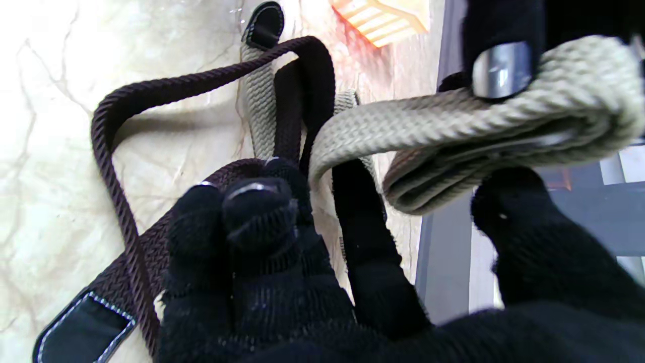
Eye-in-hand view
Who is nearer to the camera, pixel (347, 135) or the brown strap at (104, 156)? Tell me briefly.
Pixel (347, 135) is closer to the camera.

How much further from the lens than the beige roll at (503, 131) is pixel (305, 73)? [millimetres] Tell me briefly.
Pixel (305, 73) is farther by 141 millimetres.

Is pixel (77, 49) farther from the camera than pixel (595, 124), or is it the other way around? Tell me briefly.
Pixel (77, 49) is further away.

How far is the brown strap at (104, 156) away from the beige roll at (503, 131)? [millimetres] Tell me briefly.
I get 187 millimetres.

